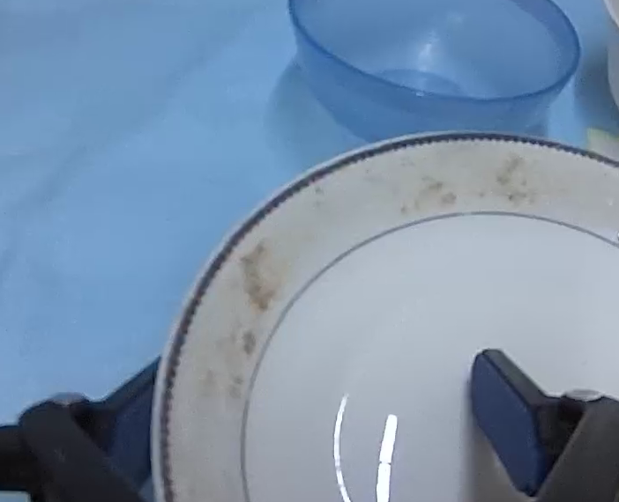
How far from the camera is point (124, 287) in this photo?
0.182m

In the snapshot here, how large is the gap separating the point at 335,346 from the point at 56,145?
0.405 feet

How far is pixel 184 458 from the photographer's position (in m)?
0.125

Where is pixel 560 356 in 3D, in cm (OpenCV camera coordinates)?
(6.9, 3.0, 17.2)

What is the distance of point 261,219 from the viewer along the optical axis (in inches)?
6.46

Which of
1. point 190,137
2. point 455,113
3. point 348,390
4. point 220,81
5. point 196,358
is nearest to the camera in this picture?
point 196,358

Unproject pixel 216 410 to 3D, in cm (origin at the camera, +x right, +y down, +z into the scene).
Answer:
(-2.0, 3.5, 13.9)

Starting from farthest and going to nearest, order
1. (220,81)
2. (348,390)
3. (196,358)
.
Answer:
(220,81) > (348,390) > (196,358)

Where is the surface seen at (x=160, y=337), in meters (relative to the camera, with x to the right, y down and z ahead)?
(-0.040, 0.024, 0.174)

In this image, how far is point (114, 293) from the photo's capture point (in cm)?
18.1

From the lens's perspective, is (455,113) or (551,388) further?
(455,113)

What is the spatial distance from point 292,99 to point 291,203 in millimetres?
82

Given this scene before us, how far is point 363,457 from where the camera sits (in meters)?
0.153

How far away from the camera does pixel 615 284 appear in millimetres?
182

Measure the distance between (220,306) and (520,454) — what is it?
0.073 m

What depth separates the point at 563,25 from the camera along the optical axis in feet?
0.701

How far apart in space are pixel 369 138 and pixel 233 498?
125mm

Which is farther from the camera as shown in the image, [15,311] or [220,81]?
[220,81]

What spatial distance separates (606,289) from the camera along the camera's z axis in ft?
0.595

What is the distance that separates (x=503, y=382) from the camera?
136 millimetres

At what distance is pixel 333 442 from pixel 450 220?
0.236ft

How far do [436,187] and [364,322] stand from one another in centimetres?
4.5

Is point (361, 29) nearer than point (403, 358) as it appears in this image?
No
